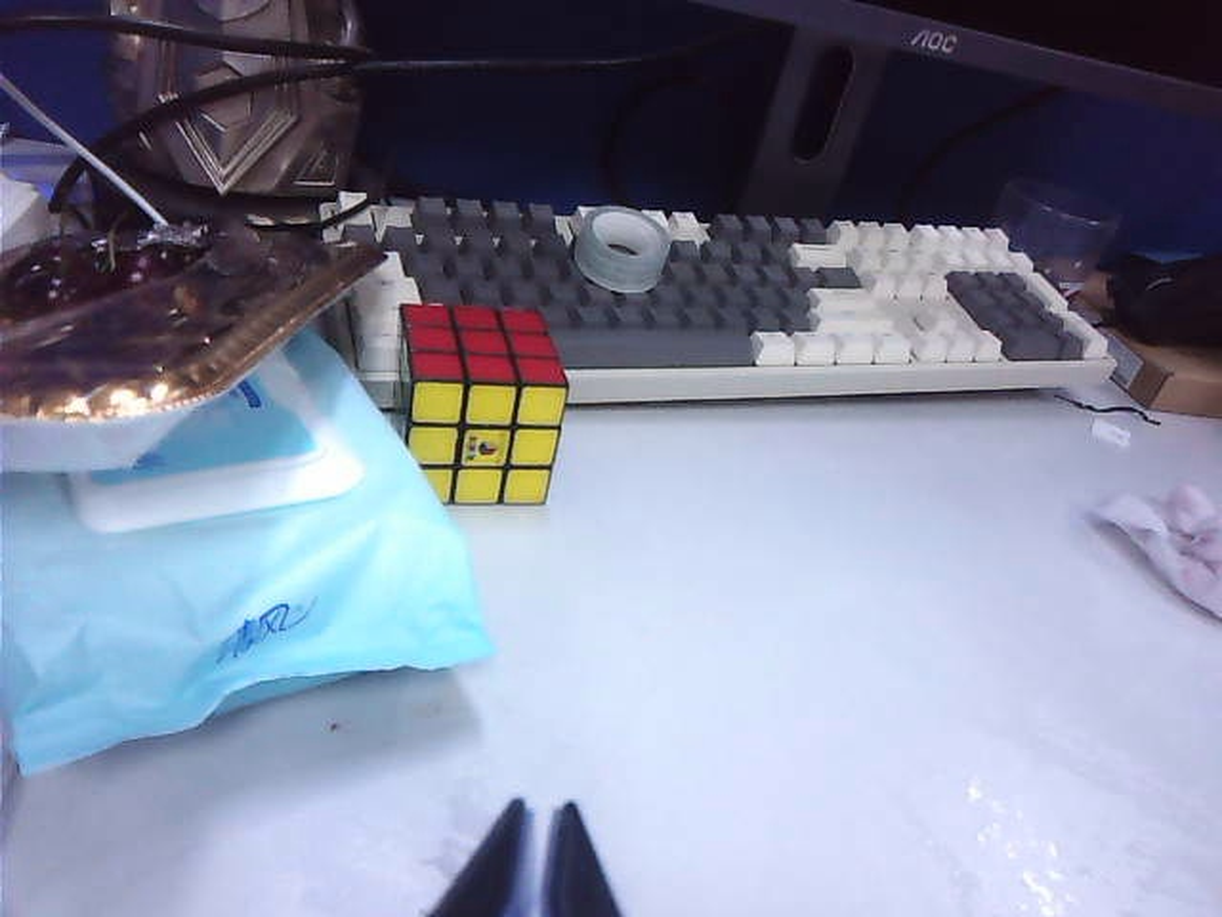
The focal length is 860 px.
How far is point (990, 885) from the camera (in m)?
0.25
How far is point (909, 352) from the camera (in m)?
0.46
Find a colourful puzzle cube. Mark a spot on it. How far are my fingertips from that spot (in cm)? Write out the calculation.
Where the fingertips would meet: at (542, 808), depth ≈ 9.5 cm
Colourful puzzle cube: at (485, 381), depth ≈ 29.7 cm
Forward = object depth - fingertip depth = 29.7 - 9.5 = 20.2 cm
Right of the fingertips ≈ -3.9 cm
Down from the fingertips ≈ -6.5 cm
Distance = √(forward² + right² + down²) = √(20.2² + (-3.9)² + (-6.5)²) = 21.6 cm
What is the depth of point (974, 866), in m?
0.26
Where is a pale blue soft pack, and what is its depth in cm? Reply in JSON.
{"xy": [146, 631], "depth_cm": 21.3}
